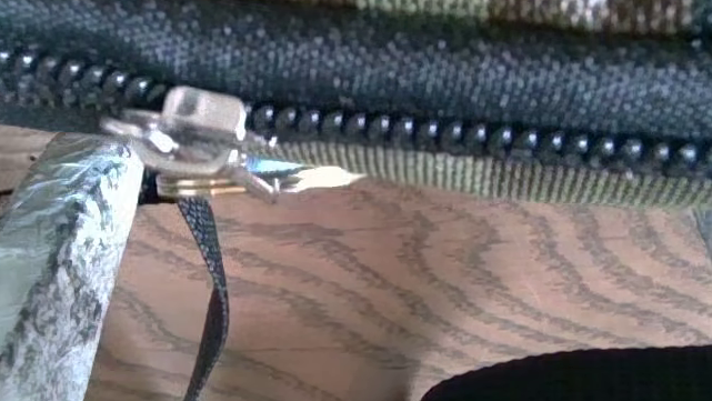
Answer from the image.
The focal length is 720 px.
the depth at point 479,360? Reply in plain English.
Somewhere near 8.9 inches.
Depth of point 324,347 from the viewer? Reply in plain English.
It's roughly 9.3 inches from the lens.
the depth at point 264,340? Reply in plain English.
About 9.5 inches from the camera.
